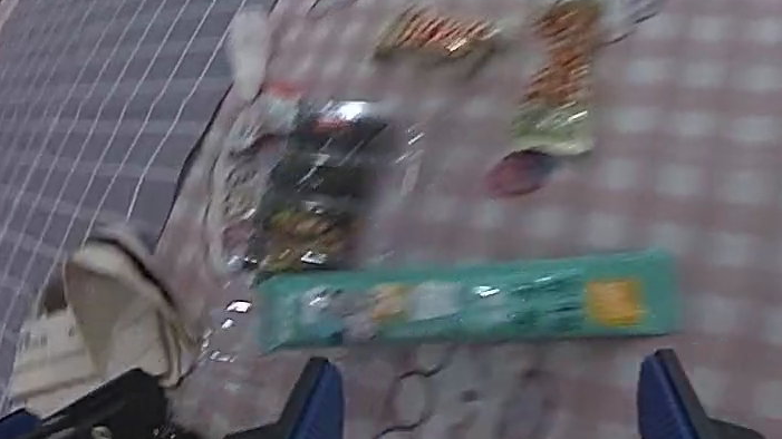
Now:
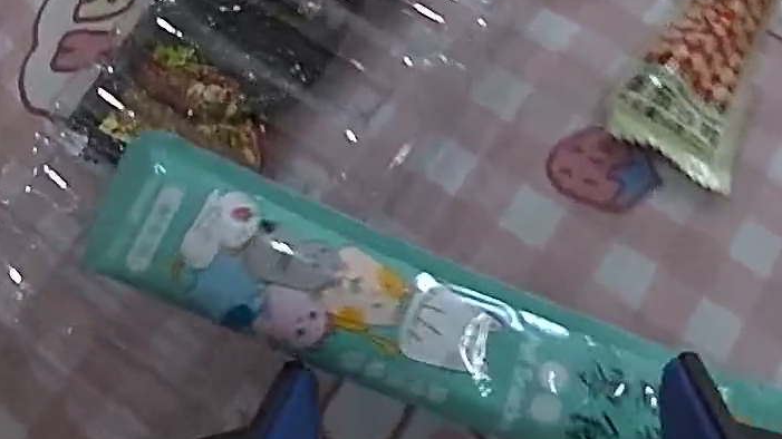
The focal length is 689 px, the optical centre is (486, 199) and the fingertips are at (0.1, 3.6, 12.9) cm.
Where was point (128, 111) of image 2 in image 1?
[272, 251]
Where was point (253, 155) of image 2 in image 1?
[342, 244]
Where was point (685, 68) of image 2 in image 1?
[542, 95]
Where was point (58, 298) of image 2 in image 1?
[264, 363]
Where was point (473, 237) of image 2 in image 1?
[461, 237]
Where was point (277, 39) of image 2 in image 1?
[330, 185]
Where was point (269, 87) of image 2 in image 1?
[334, 211]
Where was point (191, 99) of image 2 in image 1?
[299, 232]
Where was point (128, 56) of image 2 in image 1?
[261, 225]
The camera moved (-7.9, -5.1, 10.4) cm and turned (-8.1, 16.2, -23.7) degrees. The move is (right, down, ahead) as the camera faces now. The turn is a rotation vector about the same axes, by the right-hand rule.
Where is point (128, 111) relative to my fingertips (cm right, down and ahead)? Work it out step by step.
Same point in image 1: (272, 251)
Lens distortion: significant, but it mostly cancels in the depth
Corrected for the turn = (272, 251) rotated by (8.1, -16.2, 23.7) degrees = (51, 7)
Shift in y = 7 - 111 = -104 px
Pixels from centre = 7 - 199 = -192 px
Depth = (focal length * move down - pixels from centre * move ahead) / shift = (689 * (-5.1) - (-192) * 10.4) / (-104) = (-3513.9 - (-1996.8)) / (-104) = -1517.1 / (-104) = 14.6 cm
Right of the camera ≈ -8.5 cm
Down from the camera ≈ -2.1 cm
Offset = (right, down, depth) - fingertips = (-8.5, -2.1, 14.6) - (0.1, 3.6, 12.9) = (-8.6, -5.7, 1.7) cm
Between the fingers? no
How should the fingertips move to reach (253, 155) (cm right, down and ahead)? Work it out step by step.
Same point in image 1: (342, 244)
Lens distortion: small
Corrected for the turn = (342, 244) rotated by (8.1, -16.2, 23.7) degrees = (138, 36)
Shift in y = 36 - 155 = -119 px
Pixels from centre = 36 - 199 = -163 px
Depth = (focal length * move down - pixels from centre * move ahead) / shift = (689 * (-5.1) - (-163) * 10.4) / (-119) = (-3513.9 - (-1695.2)) / (-119) = -1818.7 / (-119) = 15.3 cm
Right of the camera ≈ -5.4 cm
Down from the camera ≈ -1.0 cm
Offset = (right, down, depth) - fingertips = (-5.4, -1.0, 15.3) - (0.1, 3.6, 12.9) = (-5.5, -4.6, 2.4) cm
Between the fingers? no
